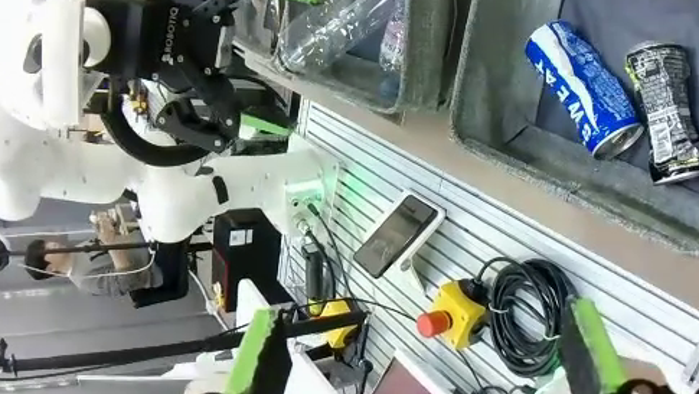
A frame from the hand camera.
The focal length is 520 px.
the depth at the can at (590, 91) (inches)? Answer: 17 inches
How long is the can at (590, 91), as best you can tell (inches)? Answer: 5 inches
